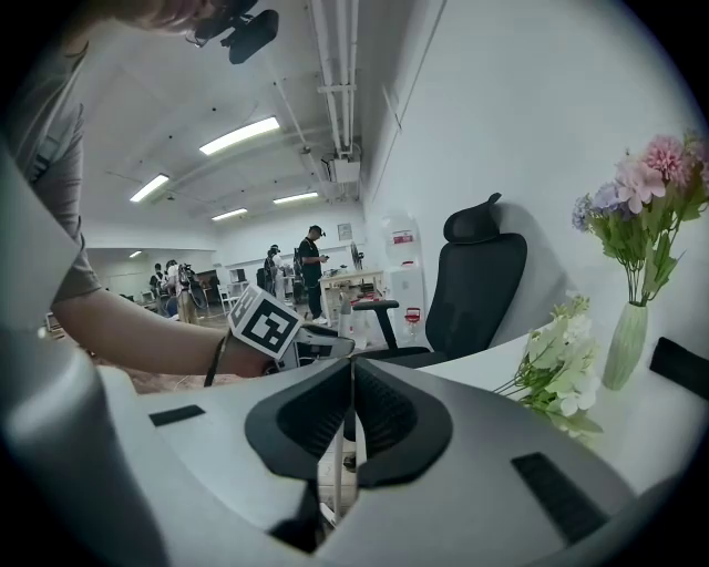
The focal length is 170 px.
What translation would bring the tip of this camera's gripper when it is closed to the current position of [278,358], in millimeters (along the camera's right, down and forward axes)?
(-94, 52, 90)

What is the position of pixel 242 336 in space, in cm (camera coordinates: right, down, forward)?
(-13.9, 7.1, 17.6)

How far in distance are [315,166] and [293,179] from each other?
132.1 centimetres

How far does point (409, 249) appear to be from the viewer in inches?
56.17

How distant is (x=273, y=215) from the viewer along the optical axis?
4.600 meters

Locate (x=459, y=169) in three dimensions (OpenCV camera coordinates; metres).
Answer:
(0.529, -0.555, 0.683)

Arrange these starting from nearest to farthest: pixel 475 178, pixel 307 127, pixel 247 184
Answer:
pixel 475 178, pixel 307 127, pixel 247 184

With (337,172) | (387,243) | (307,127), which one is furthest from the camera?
(337,172)

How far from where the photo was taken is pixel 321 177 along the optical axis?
12.659 ft

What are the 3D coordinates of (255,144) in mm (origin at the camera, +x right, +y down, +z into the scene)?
(-1925, -2585, 2406)

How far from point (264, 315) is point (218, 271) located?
6.500 meters

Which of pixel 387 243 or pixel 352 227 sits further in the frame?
pixel 352 227

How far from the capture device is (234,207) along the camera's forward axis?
13.762 ft

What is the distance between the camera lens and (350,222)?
4.660m

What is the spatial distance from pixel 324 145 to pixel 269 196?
7.675ft

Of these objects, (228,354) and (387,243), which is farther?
(387,243)

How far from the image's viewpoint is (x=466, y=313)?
57.7 centimetres

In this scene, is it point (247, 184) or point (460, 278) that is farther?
point (247, 184)

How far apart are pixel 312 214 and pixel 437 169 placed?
430.8 centimetres

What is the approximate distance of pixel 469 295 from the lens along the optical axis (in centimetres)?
58.3

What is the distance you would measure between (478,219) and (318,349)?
0.692 meters

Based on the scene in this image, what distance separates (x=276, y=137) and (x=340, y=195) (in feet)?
7.767

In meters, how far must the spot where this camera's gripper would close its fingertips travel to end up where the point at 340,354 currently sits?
0.172

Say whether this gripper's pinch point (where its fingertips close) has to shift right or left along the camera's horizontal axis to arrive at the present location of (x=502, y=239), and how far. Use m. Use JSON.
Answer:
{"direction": "right", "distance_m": 0.478}

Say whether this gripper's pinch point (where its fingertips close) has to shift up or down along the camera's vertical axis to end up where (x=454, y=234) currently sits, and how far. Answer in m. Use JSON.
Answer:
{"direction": "up", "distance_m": 0.263}

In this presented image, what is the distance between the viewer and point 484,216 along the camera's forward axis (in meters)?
0.494

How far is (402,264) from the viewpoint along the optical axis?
1.461 m
